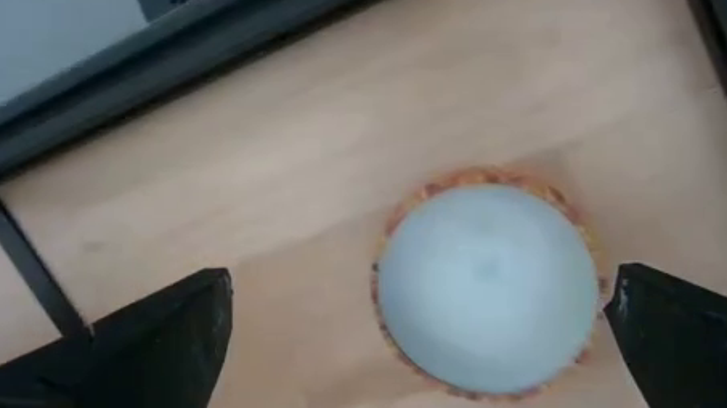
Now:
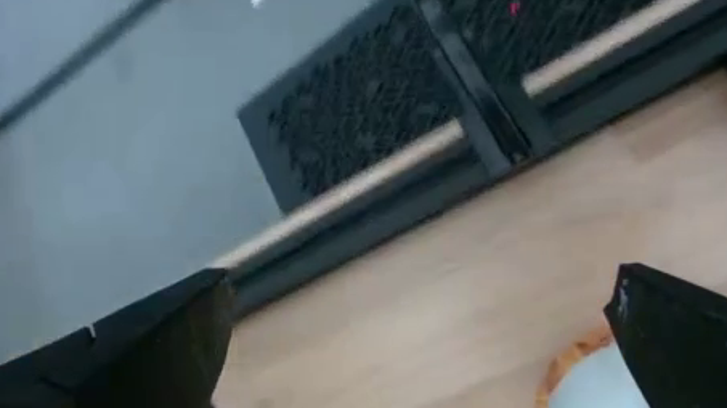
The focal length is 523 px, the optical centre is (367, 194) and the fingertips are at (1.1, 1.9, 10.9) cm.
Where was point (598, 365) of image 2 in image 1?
[441, 207]
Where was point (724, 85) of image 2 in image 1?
out of view
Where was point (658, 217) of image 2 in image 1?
[535, 56]
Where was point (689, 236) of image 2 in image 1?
[564, 79]
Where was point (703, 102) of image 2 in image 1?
out of view
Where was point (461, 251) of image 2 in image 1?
[319, 81]
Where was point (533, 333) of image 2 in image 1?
[387, 176]
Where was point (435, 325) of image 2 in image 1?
[284, 165]
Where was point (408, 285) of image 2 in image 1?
[256, 119]
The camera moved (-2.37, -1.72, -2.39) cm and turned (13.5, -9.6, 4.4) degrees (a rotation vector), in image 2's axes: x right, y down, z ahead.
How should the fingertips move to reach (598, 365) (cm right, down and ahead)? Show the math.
In image 1: (441, 207)
Lens distortion: small
With the camera's turn undone = (441, 207) rotated by (-13.5, 9.6, -4.4) degrees = (544, 327)
Parallax in x = 544 - 598 = -54 px
Pixels from centre = 544 - 367 = 177 px
Depth = (focal length * move right - pixels from centre * move ahead) / parallax = (523 * (-2.37) - 177 * (-2.39)) / (-54) = (-1239.51 - (-423.03)) / (-54) = -816.48 / (-54) = 15.1 cm
Right of the camera = (x - centre x) * depth / focal length = (598 - 367) * 15.1 / 523 = 6.7 cm
Down from the camera = (y - centre y) * depth / focal length = (365 - 194) * 15.1 / 523 = 4.9 cm
From the fingertips = (right, down, depth) - fingertips = (6.7, 4.9, 15.1) - (1.1, 1.9, 10.9) = (5.6, 3.0, 4.2) cm
Between the fingers? no
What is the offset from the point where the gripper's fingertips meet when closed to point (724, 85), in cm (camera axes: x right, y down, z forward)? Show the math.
In image 1: out of view, so can't triangulate
Depth by eye ≈ 17.1 cm
Right of the camera = (x - centre x) * depth / focal length = (724 - 367) * 17.1 / 523 = 11.7 cm
Down from the camera = (y - centre y) * depth / focal length = (85 - 194) * 17.1 / 523 = -3.6 cm
From the fingertips = (right, down, depth) - fingertips = (11.7, -3.6, 17.1) - (1.1, 1.9, 10.9) = (10.6, -5.5, 6.2) cm
Between the fingers? no
